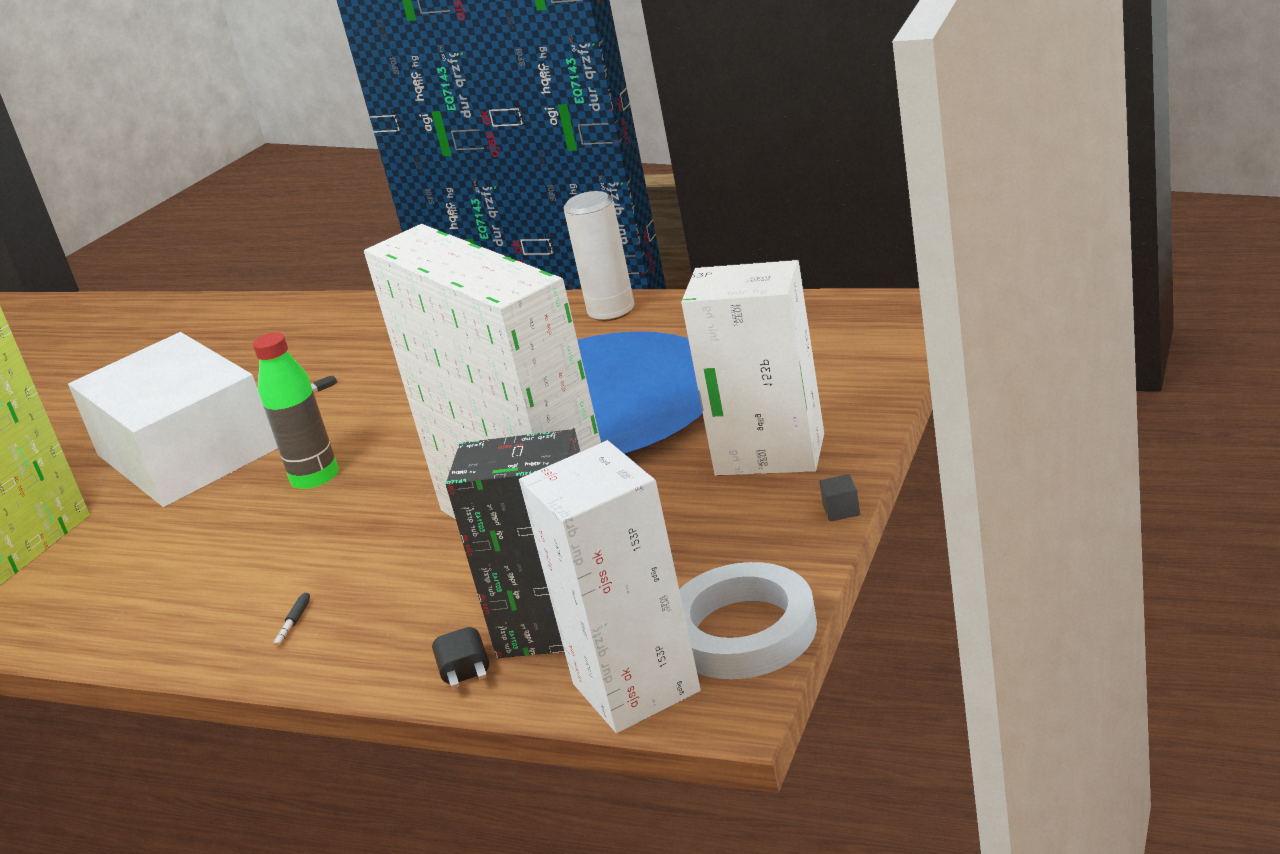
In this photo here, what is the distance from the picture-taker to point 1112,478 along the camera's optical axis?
1.497 meters

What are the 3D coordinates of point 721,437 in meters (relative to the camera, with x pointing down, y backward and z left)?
(0.009, -1.409, -0.072)

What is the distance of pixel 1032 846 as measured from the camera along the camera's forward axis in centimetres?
113.1

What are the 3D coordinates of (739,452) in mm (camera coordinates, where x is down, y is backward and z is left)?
(23, -1413, -88)

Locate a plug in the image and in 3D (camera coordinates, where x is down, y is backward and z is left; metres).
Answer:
(323, 383), at (-0.047, -1.726, 0.342)

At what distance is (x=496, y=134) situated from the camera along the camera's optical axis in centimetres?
285.0

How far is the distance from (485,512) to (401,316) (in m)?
0.232

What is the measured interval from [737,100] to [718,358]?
4.805ft

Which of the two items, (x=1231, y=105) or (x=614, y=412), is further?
(x=1231, y=105)

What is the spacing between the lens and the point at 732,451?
141.4cm

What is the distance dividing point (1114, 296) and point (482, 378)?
60.2 cm

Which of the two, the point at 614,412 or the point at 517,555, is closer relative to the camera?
the point at 517,555

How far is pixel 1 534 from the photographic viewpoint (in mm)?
1494

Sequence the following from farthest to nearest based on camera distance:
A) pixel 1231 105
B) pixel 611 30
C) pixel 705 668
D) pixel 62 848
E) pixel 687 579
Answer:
pixel 1231 105, pixel 611 30, pixel 62 848, pixel 687 579, pixel 705 668

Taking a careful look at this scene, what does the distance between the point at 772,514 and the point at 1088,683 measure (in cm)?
31.3

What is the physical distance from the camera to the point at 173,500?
1.574 metres

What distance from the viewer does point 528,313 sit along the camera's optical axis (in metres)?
1.203

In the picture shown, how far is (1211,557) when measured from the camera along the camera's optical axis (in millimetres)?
2342
